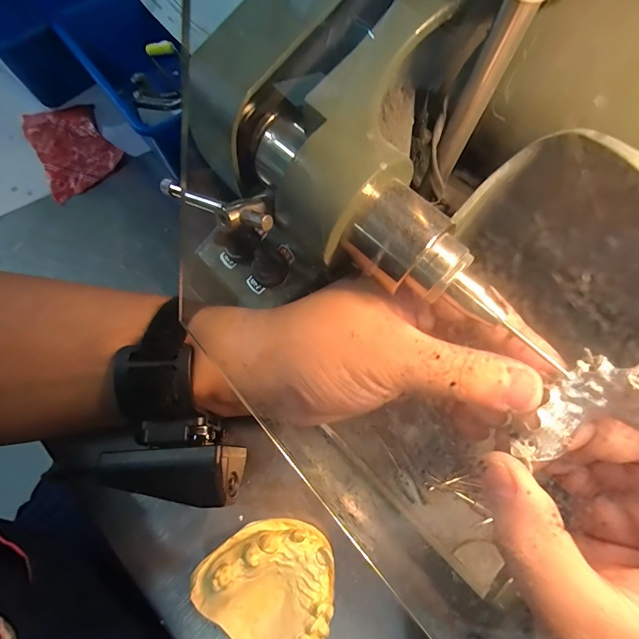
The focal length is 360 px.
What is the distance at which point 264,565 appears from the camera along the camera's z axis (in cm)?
18.9

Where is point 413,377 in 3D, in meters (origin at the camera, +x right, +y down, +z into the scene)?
(0.037, 0.023, 0.143)

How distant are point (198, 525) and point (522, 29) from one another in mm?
284

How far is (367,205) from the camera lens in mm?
143

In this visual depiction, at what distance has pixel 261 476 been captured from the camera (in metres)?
0.228

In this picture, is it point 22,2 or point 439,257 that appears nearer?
point 439,257

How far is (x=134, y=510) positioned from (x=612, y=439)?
24.6 cm

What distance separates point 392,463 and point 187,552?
132 millimetres

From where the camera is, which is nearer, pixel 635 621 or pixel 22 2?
pixel 635 621

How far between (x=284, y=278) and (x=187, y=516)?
6.21 inches

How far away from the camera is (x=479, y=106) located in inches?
6.08

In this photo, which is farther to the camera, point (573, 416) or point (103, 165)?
point (103, 165)

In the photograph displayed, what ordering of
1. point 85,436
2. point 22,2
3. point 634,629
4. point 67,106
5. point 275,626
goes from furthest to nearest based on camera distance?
point 67,106, point 22,2, point 85,436, point 275,626, point 634,629

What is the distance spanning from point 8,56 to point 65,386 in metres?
0.296

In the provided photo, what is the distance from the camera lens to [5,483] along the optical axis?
0.360 meters

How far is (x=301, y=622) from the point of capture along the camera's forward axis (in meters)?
0.182

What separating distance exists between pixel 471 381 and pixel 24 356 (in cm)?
21.1

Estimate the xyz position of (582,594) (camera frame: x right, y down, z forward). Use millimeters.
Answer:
(79, 83, 110)

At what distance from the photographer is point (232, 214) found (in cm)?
14.5

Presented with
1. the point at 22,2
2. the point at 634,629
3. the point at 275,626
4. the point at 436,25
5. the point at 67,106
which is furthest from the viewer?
the point at 67,106

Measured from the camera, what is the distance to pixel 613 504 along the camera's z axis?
0.148 metres

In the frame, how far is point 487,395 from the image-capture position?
0.455 feet

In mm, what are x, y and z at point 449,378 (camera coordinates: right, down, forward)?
(50, 23, 141)
